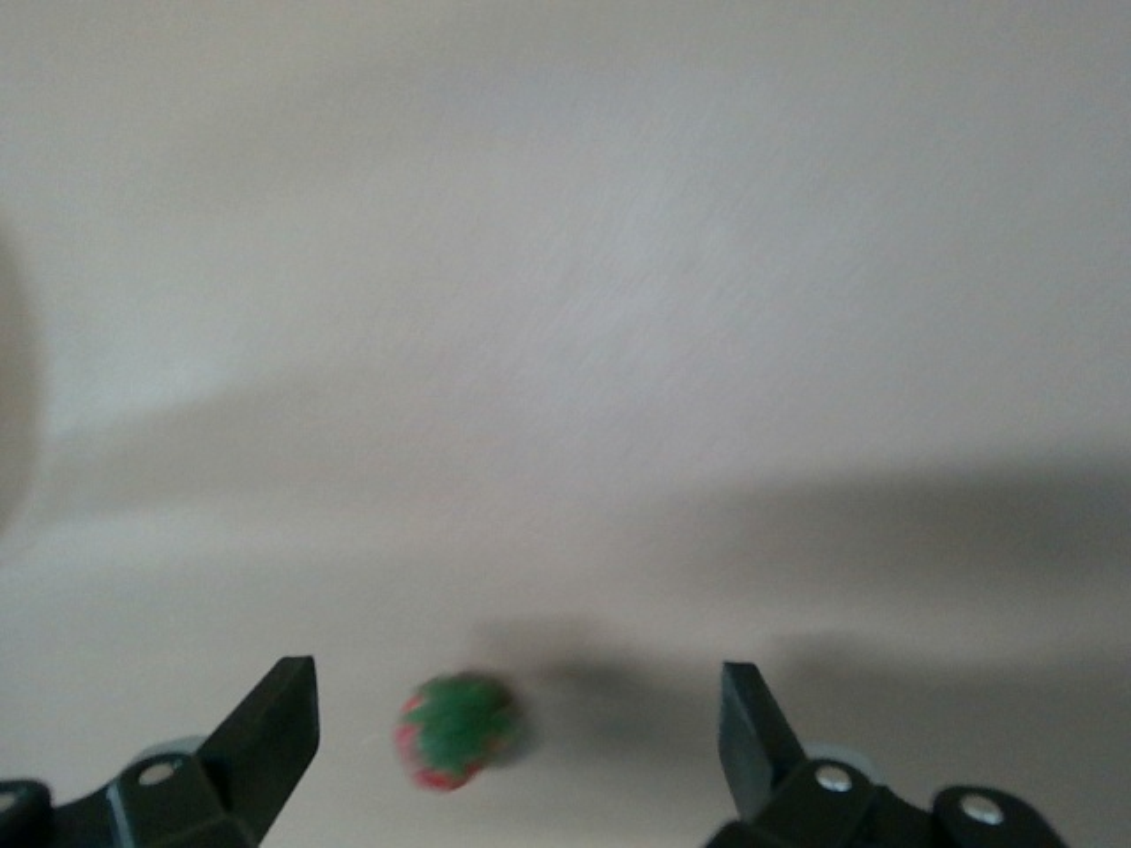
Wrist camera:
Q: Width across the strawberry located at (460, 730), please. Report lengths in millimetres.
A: 38 millimetres
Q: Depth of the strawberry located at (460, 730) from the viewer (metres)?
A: 0.202 metres
